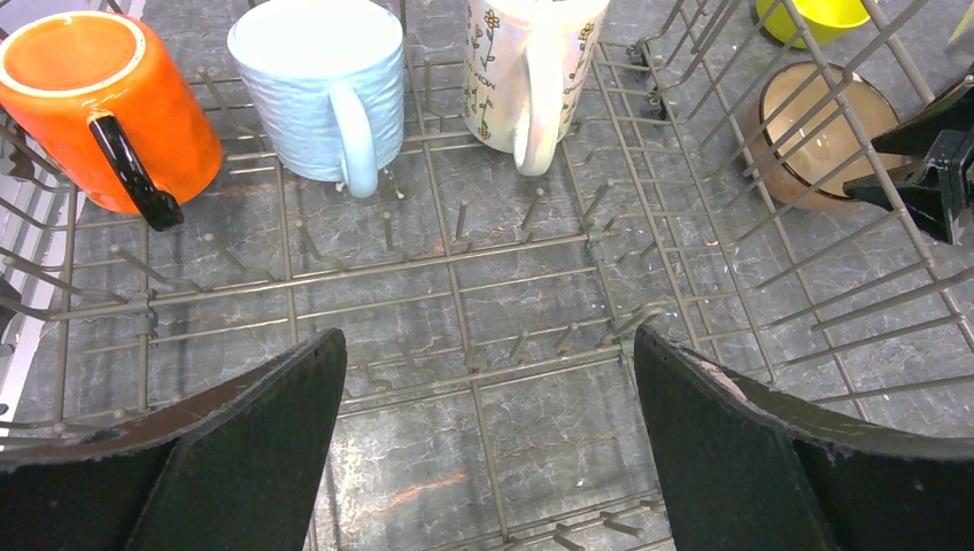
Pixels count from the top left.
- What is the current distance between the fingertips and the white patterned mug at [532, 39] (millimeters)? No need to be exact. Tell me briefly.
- About 208 mm straight-line.
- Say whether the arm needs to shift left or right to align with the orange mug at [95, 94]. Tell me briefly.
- It's left for the orange mug at [95, 94].
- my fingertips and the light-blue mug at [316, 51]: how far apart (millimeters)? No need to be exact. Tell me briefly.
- 221 mm from the fingertips.
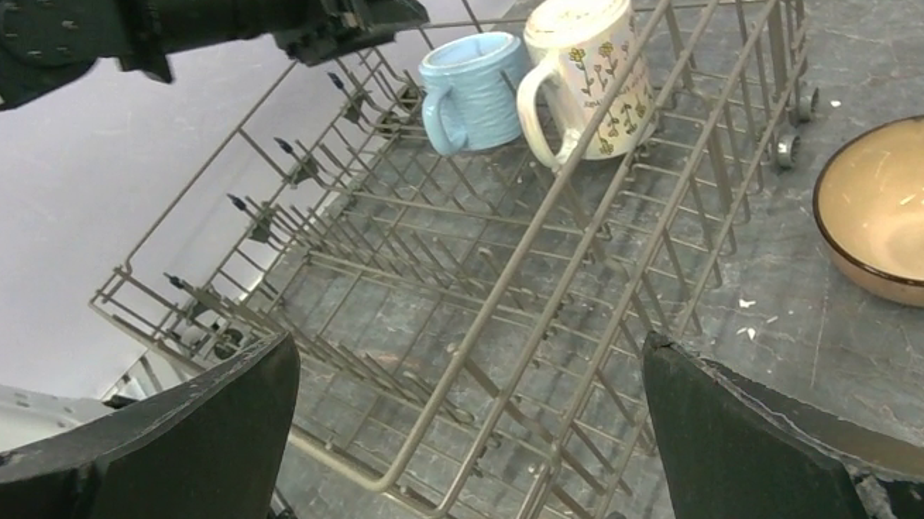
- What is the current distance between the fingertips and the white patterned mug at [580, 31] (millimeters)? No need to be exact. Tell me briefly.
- About 370 mm straight-line.
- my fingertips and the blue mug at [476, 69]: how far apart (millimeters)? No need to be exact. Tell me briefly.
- 446 mm from the fingertips.
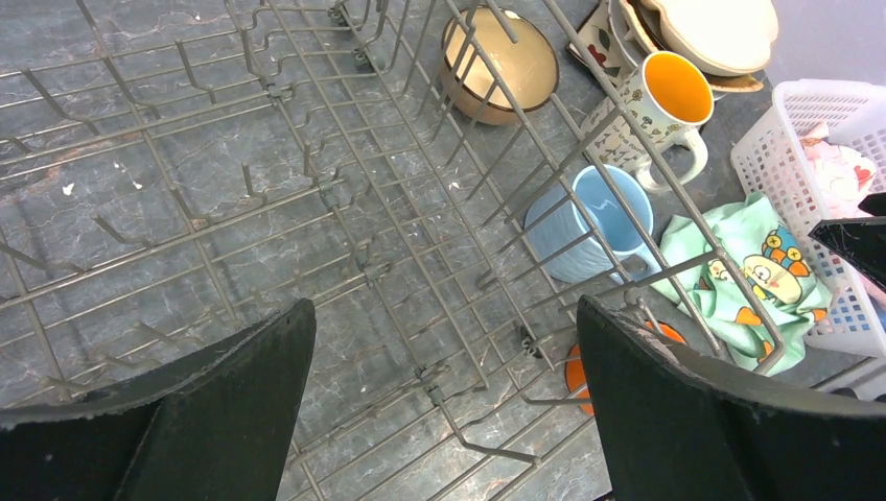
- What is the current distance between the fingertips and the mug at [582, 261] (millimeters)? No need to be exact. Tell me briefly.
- About 304 mm straight-line.
